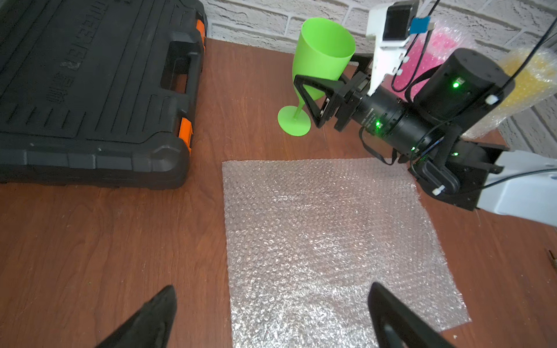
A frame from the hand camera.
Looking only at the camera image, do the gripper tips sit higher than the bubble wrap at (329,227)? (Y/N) N
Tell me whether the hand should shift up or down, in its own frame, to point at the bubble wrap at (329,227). down
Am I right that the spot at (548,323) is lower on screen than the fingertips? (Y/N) Y
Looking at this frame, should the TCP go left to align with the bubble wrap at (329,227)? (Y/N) N
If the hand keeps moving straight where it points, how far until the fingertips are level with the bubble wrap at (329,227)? 7.9 inches
